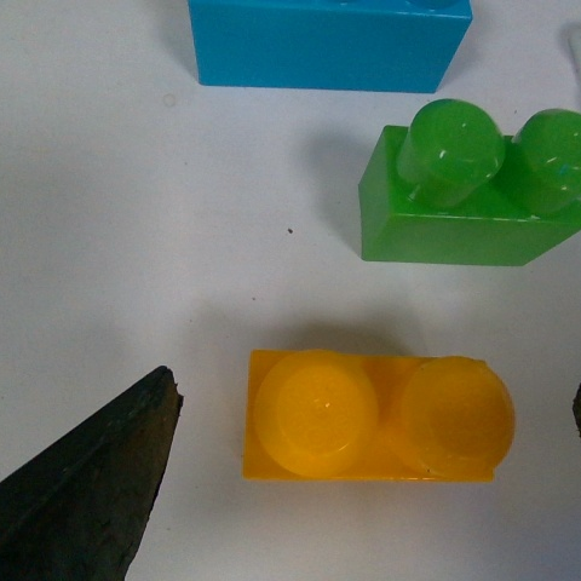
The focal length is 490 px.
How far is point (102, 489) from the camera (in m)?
0.072
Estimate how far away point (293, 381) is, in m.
0.100
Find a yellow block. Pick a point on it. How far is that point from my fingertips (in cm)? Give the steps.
Where the fingertips would meet: at (376, 385), depth: about 10.2 cm
Yellow block: at (332, 416), depth: about 9.7 cm
Forward = object depth - fingertip depth = 9.7 - 10.2 = -0.5 cm
Right of the fingertips: about -0.9 cm
Down from the fingertips: about 0.6 cm
Distance = sqrt(forward^2 + right^2 + down^2) = sqrt((-0.5)^2 + (-0.9)^2 + 0.6^2) = 1.2 cm
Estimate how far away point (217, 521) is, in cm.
14.0
